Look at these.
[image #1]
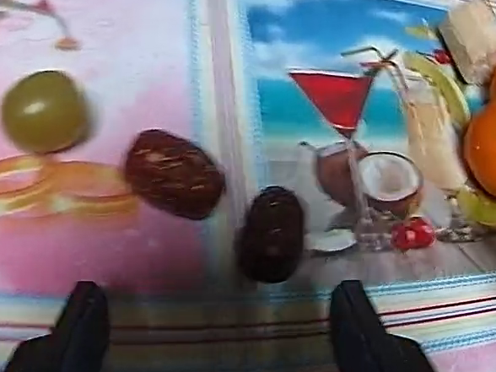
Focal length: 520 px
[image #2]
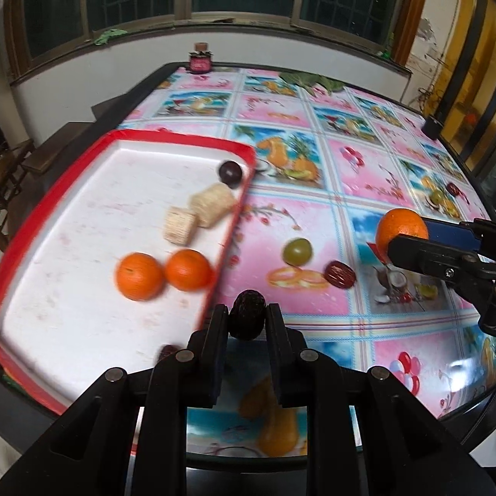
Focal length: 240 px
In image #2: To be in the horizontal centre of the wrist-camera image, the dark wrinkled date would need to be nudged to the left.
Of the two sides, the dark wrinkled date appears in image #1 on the left.
